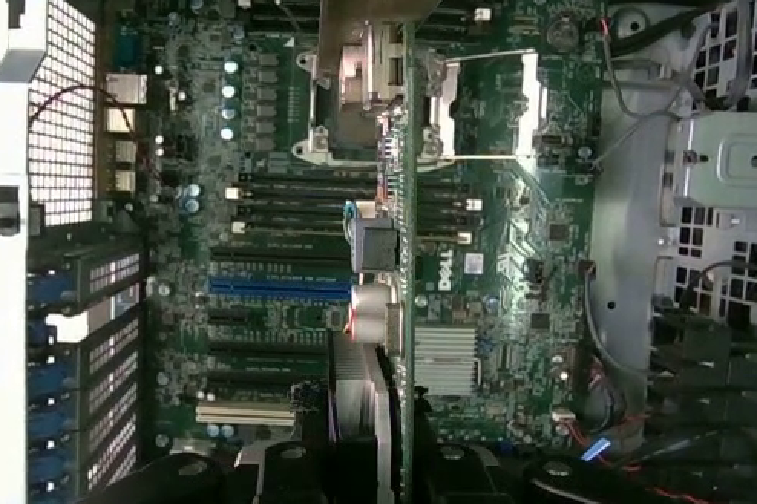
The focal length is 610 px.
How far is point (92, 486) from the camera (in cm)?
30.7
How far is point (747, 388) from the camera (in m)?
0.320
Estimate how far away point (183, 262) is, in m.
0.388
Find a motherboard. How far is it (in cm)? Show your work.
Position in the image: (245, 166)
Edge pixels: (117, 201), (591, 213)
Size in the image = sqrt((591 - 117)^2 + (213 - 201)^2) = 474 px
True size ≈ 30.2 cm
Distance = focal length * true size / size in the image = 610 * 30.2 / 474 = 38.9 cm
